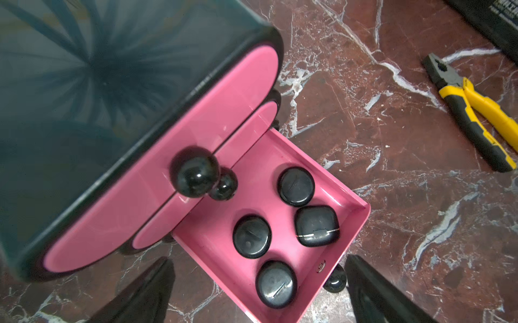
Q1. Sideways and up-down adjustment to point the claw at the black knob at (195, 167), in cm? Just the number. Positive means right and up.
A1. (-3.6, 3.8)

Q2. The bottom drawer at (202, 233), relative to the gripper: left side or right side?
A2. left

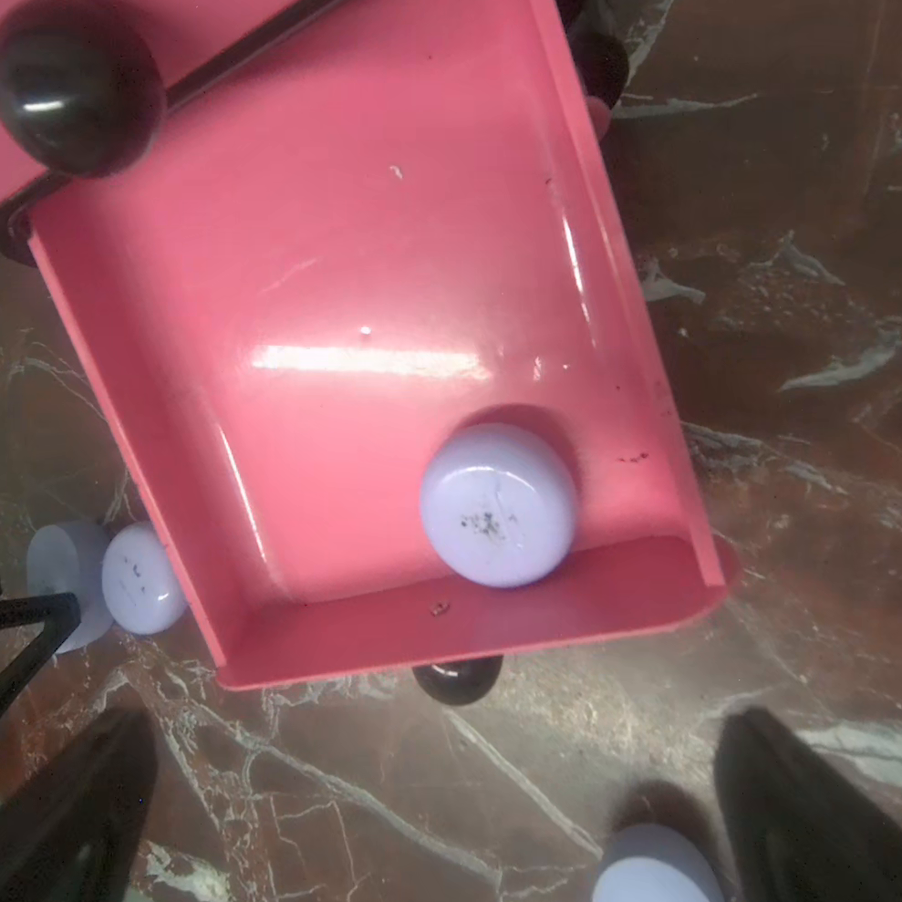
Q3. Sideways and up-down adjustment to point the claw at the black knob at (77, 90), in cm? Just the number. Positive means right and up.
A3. (-6.5, 8.3)

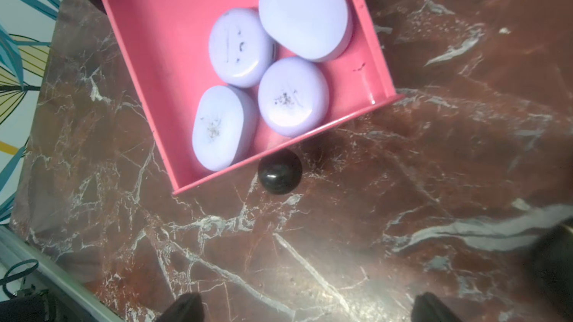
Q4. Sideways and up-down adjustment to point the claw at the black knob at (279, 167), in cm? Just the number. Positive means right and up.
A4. (-1.8, 0.8)

